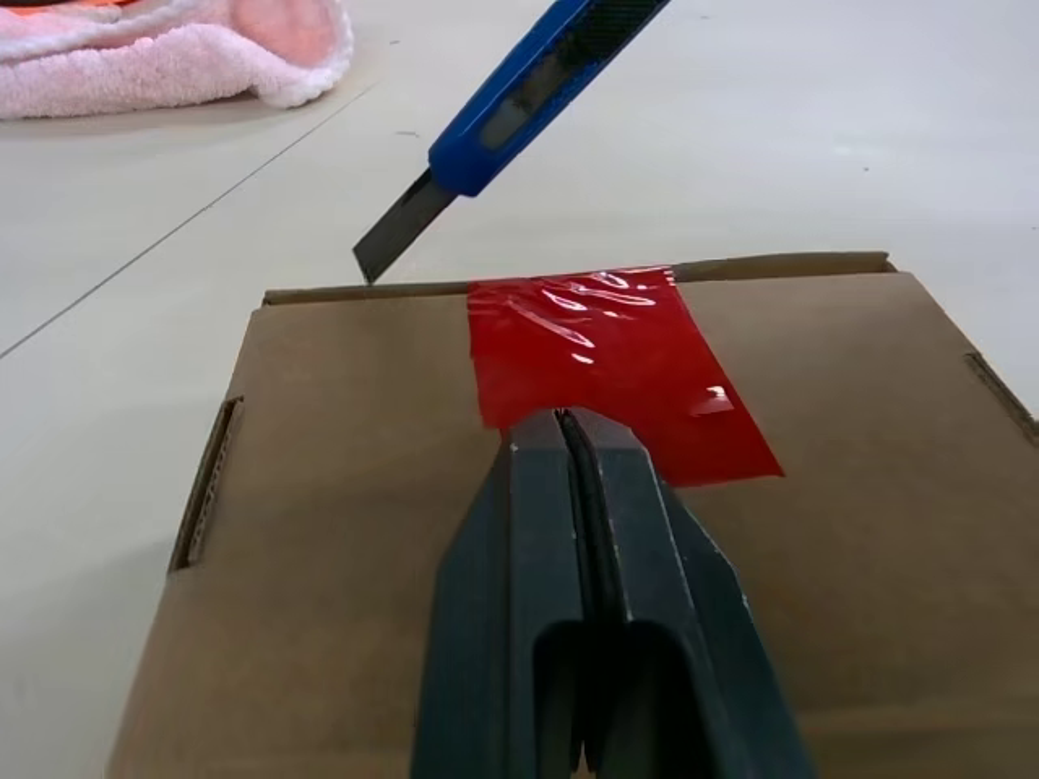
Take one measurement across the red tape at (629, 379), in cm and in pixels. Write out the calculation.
True size ~ 4.6 cm
Edge pixels: (480, 393), (722, 371)
Apparent size = sqrt((722 - 480)**2 + (393 - 371)**2) = 243 px
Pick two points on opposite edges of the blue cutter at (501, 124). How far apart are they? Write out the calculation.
True size ~ 1.3 cm
Edge pixels: (474, 97), (523, 147)
Apparent size = sqrt((523 - 474)**2 + (147 - 97)**2) = 70 px
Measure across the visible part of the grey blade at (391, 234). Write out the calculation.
True size ~ 2.7 cm
Edge pixels: (361, 268), (438, 185)
Apparent size = sqrt((438 - 361)**2 + (268 - 185)**2) = 113 px
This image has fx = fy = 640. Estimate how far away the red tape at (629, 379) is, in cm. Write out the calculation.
Depth = focal length * true size / apparent size = 640 * 4.6 / 243 = 12.1 cm
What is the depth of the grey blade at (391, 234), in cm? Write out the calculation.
Depth = focal length * true size / apparent size = 640 * 2.7 / 113 = 15.3 cm
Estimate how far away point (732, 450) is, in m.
0.107
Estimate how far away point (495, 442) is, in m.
0.109
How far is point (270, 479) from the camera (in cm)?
10.4
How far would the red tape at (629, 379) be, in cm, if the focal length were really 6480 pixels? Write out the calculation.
Depth = focal length * true size / apparent size = 6480 * 4.6 / 243 = 122.7 cm
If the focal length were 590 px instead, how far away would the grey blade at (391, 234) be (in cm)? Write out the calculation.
Depth = focal length * true size / apparent size = 590 * 2.7 / 113 = 14.1 cm
